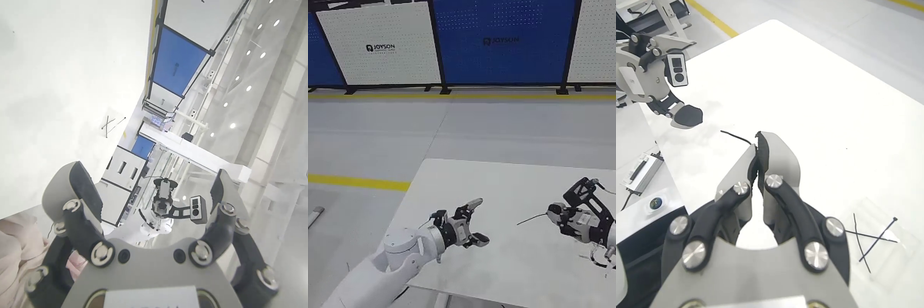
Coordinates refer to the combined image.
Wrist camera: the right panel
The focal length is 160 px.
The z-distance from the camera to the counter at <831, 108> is 395 mm.
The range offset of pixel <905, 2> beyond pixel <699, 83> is 890 mm.
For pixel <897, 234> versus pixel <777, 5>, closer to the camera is pixel <897, 234>.
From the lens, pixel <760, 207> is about 332 mm away.
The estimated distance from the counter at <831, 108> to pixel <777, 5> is 1882 mm.
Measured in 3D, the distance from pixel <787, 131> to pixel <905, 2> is 2052 mm.
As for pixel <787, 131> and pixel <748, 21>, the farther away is pixel <748, 21>.
